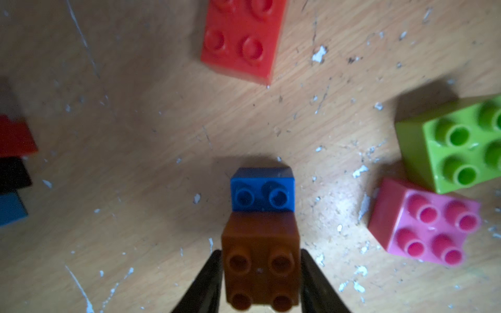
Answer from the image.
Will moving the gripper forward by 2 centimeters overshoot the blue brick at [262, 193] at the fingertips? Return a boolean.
True
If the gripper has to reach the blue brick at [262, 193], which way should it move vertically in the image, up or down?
Up.
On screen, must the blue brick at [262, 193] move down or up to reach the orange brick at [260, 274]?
Down.
